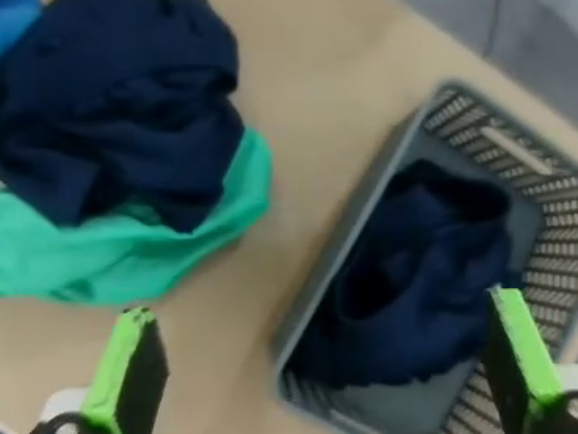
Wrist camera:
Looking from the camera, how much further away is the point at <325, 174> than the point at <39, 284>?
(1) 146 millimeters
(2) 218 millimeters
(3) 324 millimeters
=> 1
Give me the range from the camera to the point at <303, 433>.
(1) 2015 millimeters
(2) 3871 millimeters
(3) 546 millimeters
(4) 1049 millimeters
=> 3
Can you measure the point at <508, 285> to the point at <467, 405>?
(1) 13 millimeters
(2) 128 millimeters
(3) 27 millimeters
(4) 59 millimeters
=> 2
